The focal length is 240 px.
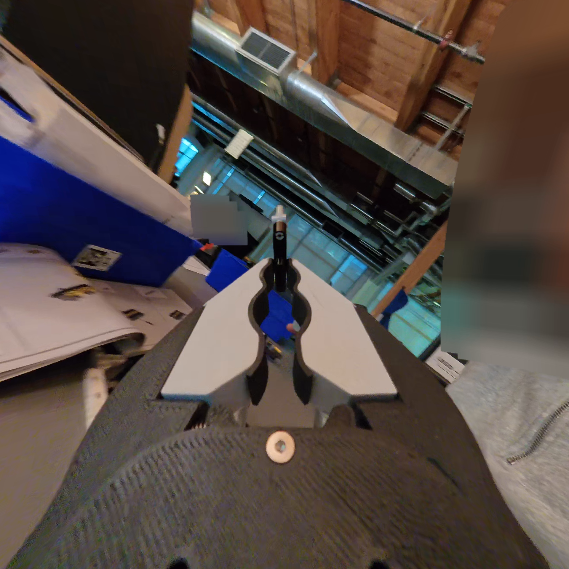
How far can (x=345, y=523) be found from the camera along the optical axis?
41 mm

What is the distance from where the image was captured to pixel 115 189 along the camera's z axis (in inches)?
9.23

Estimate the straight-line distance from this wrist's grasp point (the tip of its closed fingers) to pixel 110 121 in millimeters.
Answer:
412

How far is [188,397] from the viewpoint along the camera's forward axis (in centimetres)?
6.4

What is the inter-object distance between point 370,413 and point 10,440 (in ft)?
0.565

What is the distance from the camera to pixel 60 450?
0.127 metres

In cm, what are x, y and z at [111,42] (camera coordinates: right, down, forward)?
(-25.2, -35.2, 34.7)

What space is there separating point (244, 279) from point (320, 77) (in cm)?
394.3

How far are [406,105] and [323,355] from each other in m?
3.417

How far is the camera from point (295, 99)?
9.556 ft

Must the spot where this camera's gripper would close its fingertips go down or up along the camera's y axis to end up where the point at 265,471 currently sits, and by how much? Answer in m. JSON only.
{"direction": "down", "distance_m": 0.051}

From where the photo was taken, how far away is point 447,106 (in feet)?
8.800

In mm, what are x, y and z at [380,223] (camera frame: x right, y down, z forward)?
(1847, -1188, 4613)

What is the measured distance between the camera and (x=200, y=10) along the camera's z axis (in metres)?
3.650

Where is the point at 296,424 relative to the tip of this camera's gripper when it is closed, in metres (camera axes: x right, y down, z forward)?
(0.016, 0.206, 0.175)

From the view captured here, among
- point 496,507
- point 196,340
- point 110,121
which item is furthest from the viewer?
point 110,121

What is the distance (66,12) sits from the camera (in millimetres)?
295

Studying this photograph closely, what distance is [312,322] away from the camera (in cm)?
8.8

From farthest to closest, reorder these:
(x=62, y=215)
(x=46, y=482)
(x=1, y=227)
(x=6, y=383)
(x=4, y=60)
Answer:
1. (x=4, y=60)
2. (x=62, y=215)
3. (x=1, y=227)
4. (x=6, y=383)
5. (x=46, y=482)

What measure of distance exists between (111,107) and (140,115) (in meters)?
0.053

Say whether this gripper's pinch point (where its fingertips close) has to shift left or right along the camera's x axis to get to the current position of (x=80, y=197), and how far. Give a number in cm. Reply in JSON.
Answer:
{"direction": "left", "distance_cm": 18.1}

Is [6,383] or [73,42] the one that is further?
[73,42]

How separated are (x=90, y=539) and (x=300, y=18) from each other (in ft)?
14.100

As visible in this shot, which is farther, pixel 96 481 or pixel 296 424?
pixel 296 424

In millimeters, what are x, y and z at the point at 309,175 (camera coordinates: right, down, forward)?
(522, -2263, 4974)

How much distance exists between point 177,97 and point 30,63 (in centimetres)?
25.5

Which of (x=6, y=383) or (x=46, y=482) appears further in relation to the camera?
(x=6, y=383)
